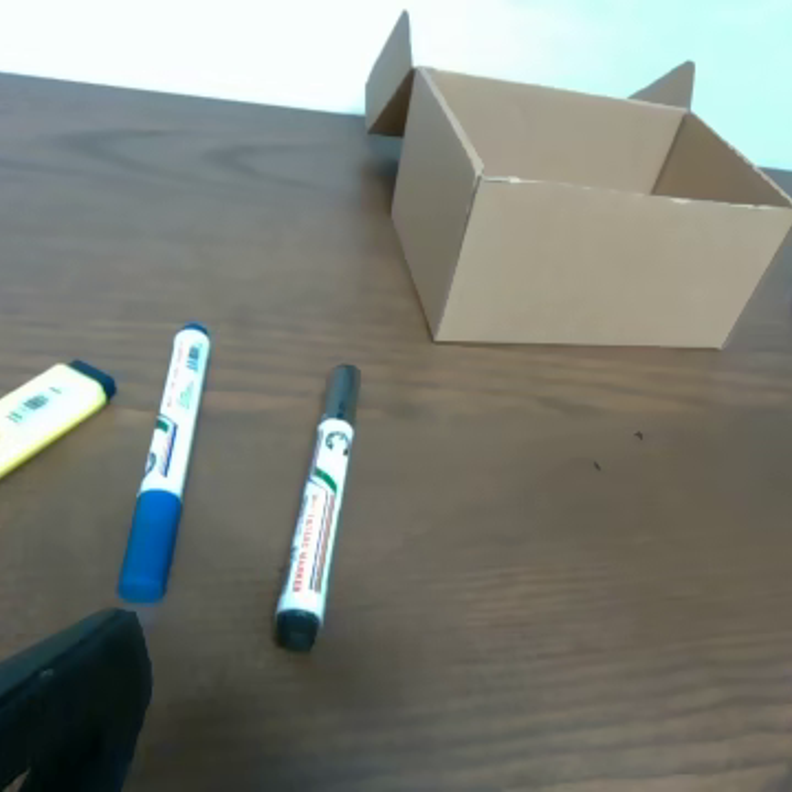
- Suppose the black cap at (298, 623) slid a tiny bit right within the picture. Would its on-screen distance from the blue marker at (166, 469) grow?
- yes
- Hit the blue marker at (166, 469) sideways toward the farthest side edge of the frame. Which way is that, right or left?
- right
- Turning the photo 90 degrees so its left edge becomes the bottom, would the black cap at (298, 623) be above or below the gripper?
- below
